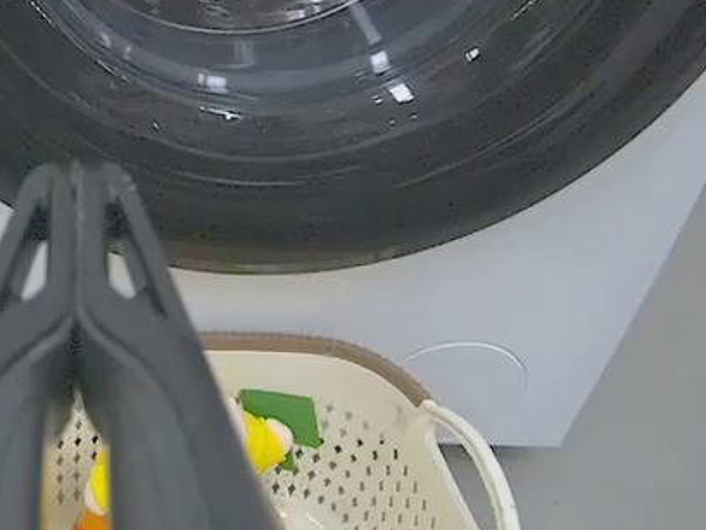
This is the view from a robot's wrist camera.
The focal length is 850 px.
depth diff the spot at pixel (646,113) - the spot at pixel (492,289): -120 millimetres
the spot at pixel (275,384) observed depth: 623 millimetres
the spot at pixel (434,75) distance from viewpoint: 520 millimetres
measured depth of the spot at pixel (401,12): 524 millimetres
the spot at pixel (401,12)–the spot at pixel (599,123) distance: 125 millimetres
